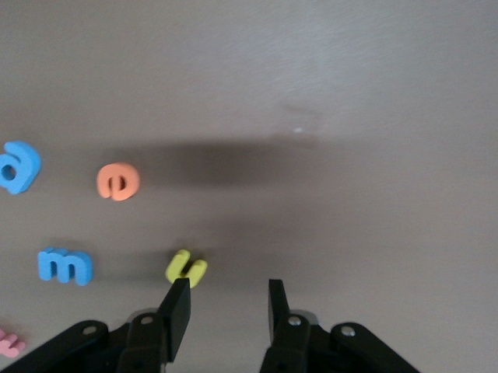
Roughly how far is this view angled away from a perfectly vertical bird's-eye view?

15°

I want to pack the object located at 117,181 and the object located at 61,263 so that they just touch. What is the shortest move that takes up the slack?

0.052 metres

